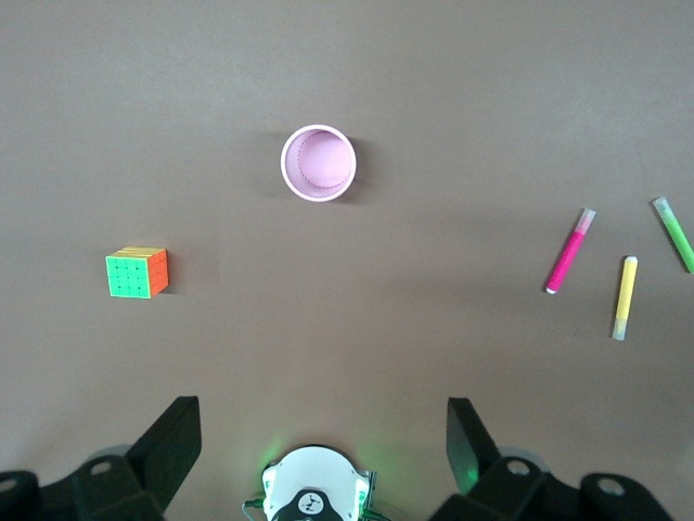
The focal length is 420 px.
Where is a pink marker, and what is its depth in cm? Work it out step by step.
Position in the image: (575, 243)
Opposite edges: (549, 293), (591, 210)
Span in pixels = √((591 − 549)² + (293 − 210)²) = 93 px
Actual span ≈ 13.3 cm
Depth = focal length × actual span ÷ span in pixels = 420 × 13.3 ÷ 93 = 60.1 cm
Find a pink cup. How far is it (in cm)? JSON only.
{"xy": [319, 160], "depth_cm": 58.2}
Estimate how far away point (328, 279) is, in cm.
64.4
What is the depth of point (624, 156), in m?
0.579
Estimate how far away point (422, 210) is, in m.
0.610
